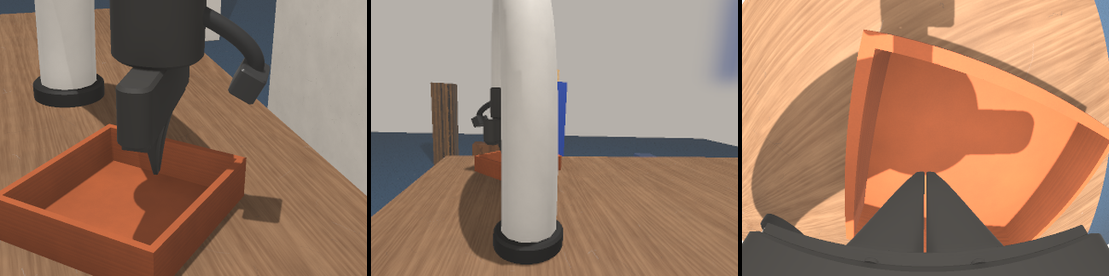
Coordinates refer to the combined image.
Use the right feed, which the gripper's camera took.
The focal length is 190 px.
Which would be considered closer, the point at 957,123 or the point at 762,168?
the point at 957,123

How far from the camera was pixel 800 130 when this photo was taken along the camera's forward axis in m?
0.124

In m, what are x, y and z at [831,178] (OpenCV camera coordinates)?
(-0.083, 0.037, 0.147)

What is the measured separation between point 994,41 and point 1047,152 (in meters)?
0.096

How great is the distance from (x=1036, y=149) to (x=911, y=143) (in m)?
0.094

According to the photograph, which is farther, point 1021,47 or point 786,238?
point 1021,47

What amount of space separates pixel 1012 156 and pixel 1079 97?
0.073 meters

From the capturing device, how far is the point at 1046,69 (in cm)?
9.9

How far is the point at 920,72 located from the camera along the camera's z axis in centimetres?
10.1

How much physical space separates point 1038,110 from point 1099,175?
0.487 feet

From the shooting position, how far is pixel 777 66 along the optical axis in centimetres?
9.8

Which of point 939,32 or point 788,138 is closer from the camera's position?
point 939,32

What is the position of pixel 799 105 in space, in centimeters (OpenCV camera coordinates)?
(-9.4, -2.3, 11.4)

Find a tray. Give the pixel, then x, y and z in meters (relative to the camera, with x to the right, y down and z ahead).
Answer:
[963,138], at (0.025, 0.000, 0.121)

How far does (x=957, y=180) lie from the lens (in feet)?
0.459

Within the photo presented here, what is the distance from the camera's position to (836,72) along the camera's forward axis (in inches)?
4.05

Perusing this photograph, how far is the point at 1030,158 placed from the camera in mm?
130

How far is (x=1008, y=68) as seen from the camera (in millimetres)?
101
